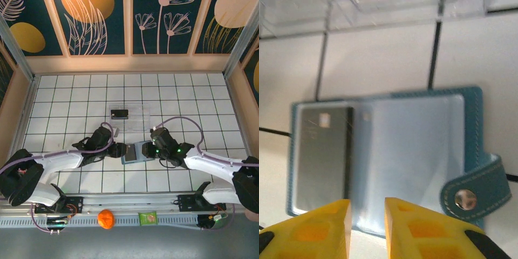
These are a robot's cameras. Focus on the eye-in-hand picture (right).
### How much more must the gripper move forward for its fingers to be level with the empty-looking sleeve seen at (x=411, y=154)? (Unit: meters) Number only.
0.053

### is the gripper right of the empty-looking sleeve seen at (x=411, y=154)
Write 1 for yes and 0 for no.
0

